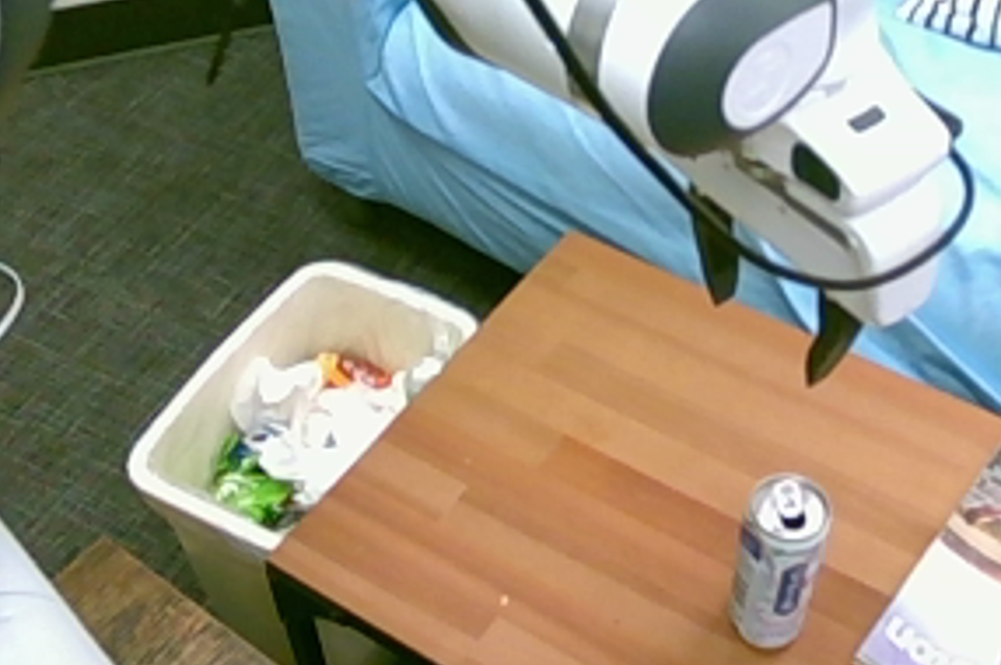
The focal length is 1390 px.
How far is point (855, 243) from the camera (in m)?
0.689
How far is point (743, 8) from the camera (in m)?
0.555
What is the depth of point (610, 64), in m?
0.574
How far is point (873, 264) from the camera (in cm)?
67.6
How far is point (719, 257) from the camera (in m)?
0.836
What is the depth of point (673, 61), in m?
0.557
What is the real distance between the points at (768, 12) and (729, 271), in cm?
30.5
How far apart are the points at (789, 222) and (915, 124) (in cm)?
9.6
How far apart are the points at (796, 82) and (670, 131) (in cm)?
6.4
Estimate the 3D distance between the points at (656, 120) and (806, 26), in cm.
7.5
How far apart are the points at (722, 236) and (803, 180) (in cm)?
14.3
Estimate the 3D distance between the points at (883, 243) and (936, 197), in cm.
3.7
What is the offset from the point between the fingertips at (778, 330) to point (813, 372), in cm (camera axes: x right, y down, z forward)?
1.4, 2.4, -3.8
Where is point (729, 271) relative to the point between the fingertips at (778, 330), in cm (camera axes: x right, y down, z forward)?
-2.9, -3.6, 0.6
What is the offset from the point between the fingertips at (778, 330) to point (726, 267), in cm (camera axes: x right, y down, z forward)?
-3.2, -3.8, 0.2
